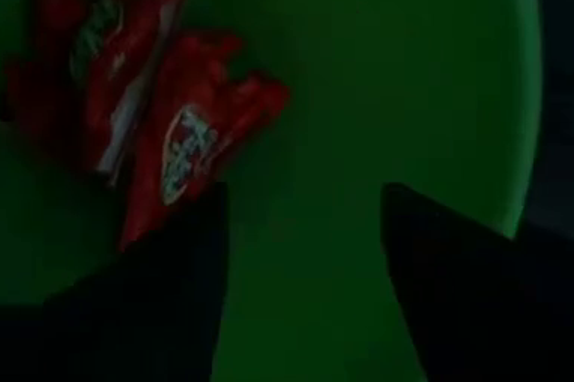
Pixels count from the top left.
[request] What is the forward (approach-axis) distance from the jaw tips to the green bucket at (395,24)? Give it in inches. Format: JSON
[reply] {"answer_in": 2.6}
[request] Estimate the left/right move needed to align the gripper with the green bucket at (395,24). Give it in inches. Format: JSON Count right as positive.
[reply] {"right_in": 1.3}
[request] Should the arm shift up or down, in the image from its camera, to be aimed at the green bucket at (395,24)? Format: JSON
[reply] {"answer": "up"}
